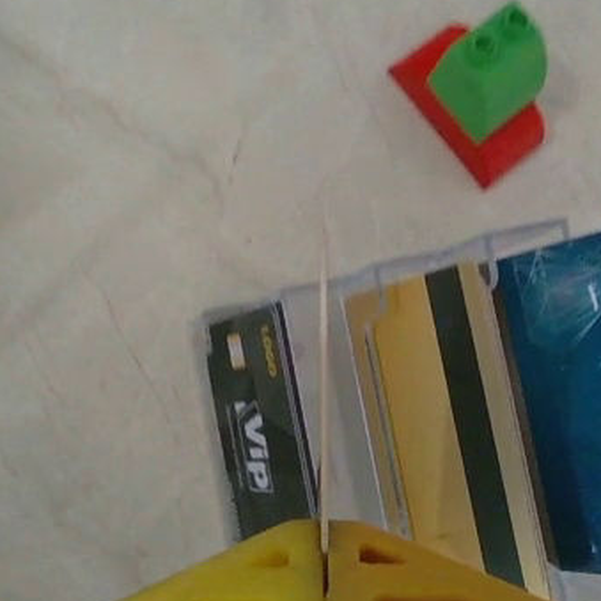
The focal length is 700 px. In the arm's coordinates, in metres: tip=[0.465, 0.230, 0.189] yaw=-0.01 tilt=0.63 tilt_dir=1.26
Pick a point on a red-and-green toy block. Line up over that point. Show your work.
Red-and-green toy block: at (486, 96)
Where the gripper would land: (232, 464)
Error right in the image ≈ 0.085 m
Error up in the image ≈ 0.126 m
Image right, in the arm's axes = (cos(yaw), sin(yaw)) = (cos(-0.01), sin(-0.01)) = (1.000, -0.010)
Image up, in the arm's axes = (-sin(yaw), cos(yaw)) = (0.010, 1.000)
Move = error right × image right + error up × image up = 0.085 × (1.000, -0.010) + 0.126 × (0.010, 1.000) = (0.086, 0.125) m
Goal = tip + move = (0.465, 0.230) + (0.086, 0.125) = (0.551, 0.355) m
Length of the move = √(0.086² + 0.125²) = 0.152 m
Already lined up (within 0.02 m)? 0.152 ≥ 0.02, so no
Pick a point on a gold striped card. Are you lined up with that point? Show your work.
Gold striped card: at (438, 424)
Where the gripper would land: (232, 464)
Error right in the image ≈ 0.052 m
Error up in the image ≈ 0.015 m
Image right, in the arm's axes = (cos(yaw), sin(yaw)) = (cos(-0.01), sin(-0.01)) = (1.000, -0.010)
Image up, in the arm's axes = (-sin(yaw), cos(yaw)) = (0.010, 1.000)
Move = error right × image right + error up × image up = 0.052 × (1.000, -0.010) + 0.015 × (0.010, 1.000) = (0.052, 0.014) m
Goal = tip + move = (0.465, 0.230) + (0.052, 0.014) = (0.517, 0.244) m
Length of the move = √(0.052² + 0.014²) = 0.054 m
Lined up (within 0.02 m)? 0.054 ≥ 0.02, so no
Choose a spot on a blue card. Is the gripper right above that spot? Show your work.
Blue card: at (598, 406)
Where the gripper would land: (232, 464)
Error right in the image ≈ 0.083 m
Error up in the image ≈ 0.019 m
Image right, in the arm's axes = (cos(yaw), sin(yaw)) = (cos(-0.01), sin(-0.01)) = (1.000, -0.010)
Image up, in the arm's axes = (-sin(yaw), cos(yaw)) = (0.010, 1.000)
Move = error right × image right + error up × image up = 0.083 × (1.000, -0.010) + 0.019 × (0.010, 1.000) = (0.083, 0.018) m
Goal = tip + move = (0.465, 0.230) + (0.083, 0.018) = (0.548, 0.248) m
Length of the move = √(0.083² + 0.018²) = 0.085 m
Lined up (within 0.02 m)? 0.085 ≥ 0.02, so no
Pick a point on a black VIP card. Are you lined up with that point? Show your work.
Black VIP card: at (261, 424)
Where the gripper would land: (232, 464)
Error right in the image ≈ 0.008 m
Error up in the image ≈ 0.013 m
Image right, in the arm's axes = (cos(yaw), sin(yaw)) = (cos(-0.01), sin(-0.01)) = (1.000, -0.010)
Image up, in the arm's axes = (-sin(yaw), cos(yaw)) = (0.010, 1.000)
Move = error right × image right + error up × image up = 0.008 × (1.000, -0.010) + 0.013 × (0.010, 1.000) = (0.008, 0.013) m
Goal = tip + move = (0.465, 0.230) + (0.008, 0.013) = (0.473, 0.243) m
Length of the move = √(0.008² + 0.013²) = 0.015 m
Lined up (within 0.02 m)? 0.015 < 0.02, so yes
